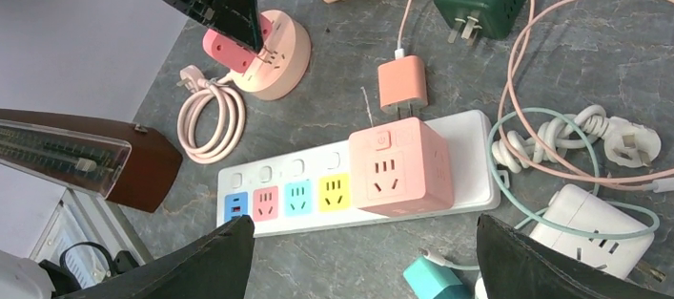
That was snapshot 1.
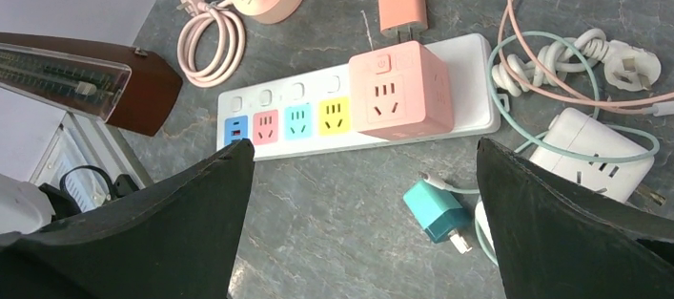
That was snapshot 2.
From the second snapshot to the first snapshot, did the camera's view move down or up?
up
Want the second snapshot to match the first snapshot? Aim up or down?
up
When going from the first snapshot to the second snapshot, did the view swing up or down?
down
